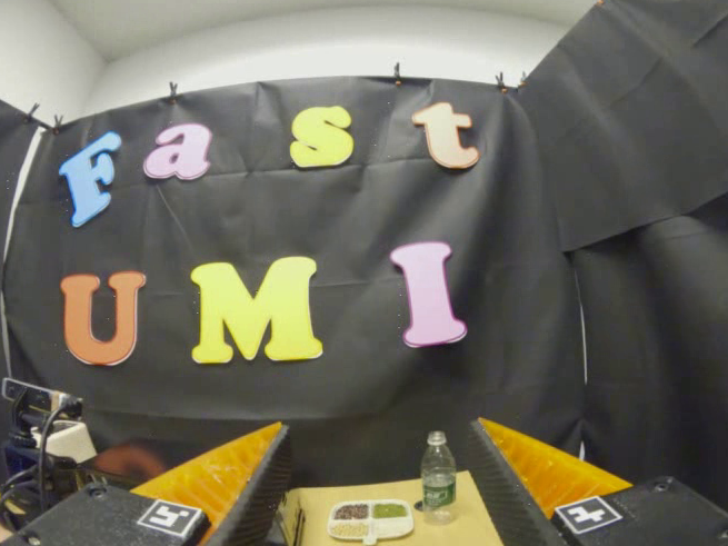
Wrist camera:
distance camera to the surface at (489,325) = 37.7in.
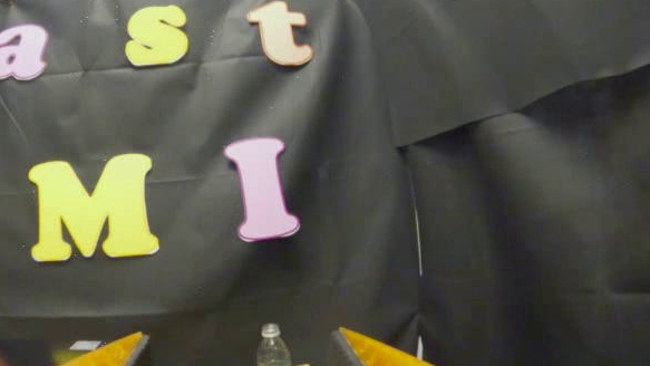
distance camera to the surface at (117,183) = 32.2in.
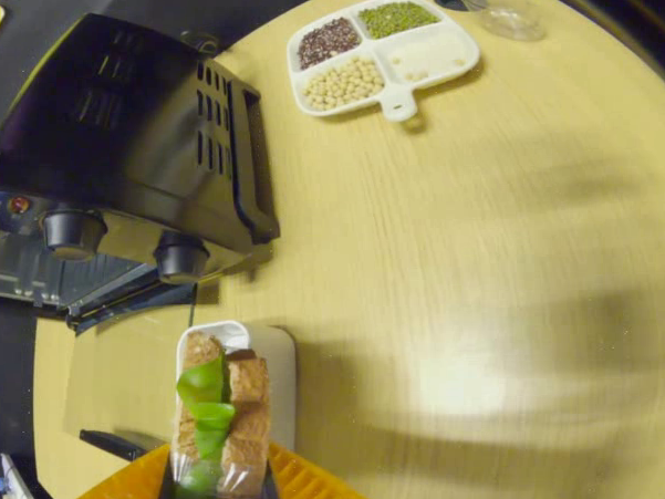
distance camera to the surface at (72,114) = 5.9in.
